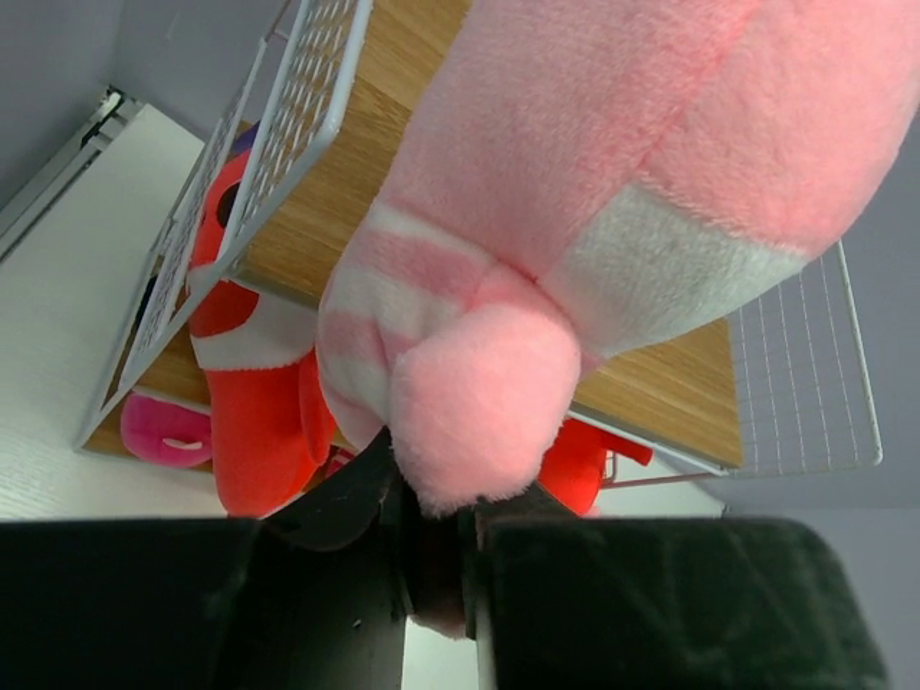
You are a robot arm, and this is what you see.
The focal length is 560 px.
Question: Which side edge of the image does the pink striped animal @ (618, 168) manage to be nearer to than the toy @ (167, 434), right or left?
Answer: right

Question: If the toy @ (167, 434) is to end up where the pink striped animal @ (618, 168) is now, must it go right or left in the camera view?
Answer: right

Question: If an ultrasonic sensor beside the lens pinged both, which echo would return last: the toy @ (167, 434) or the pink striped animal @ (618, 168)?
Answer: the toy

